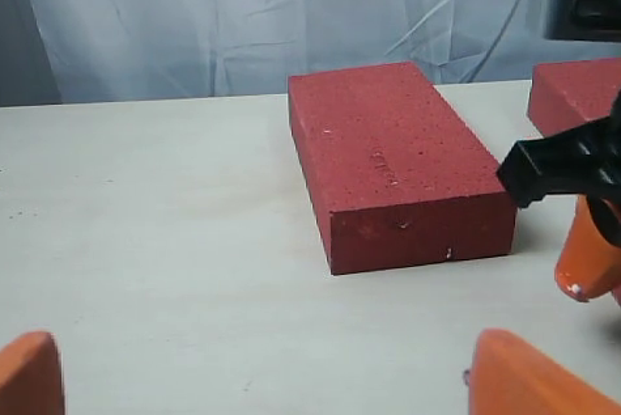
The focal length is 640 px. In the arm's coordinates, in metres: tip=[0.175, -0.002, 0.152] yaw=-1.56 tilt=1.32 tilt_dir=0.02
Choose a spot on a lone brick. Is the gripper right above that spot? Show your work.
Lone brick: pixel (398, 165)
Going straight down, the gripper lands: below the image
Gap right in the image ≈ 0.088 m
Gap up in the image ≈ 0.297 m
Image right, in the arm's axes = (cos(yaw), sin(yaw)) = (cos(-1.56), sin(-1.56)) = (0.011, -1.000)
Image up, in the arm's axes = (-sin(yaw), cos(yaw)) = (1.000, 0.011)
Move = gap right · image right + gap up · image up = 0.088 · (0.011, -1.000) + 0.297 · (1.000, 0.011) = (0.298, -0.085) m
New position = tip + move = (0.175, -0.002) + (0.298, -0.085) = (0.473, -0.087) m
Distance to move = √(0.298² + (-0.085)²) = 0.310 m
Lined up (within 0.02 m)? 0.310 ≥ 0.02, so no
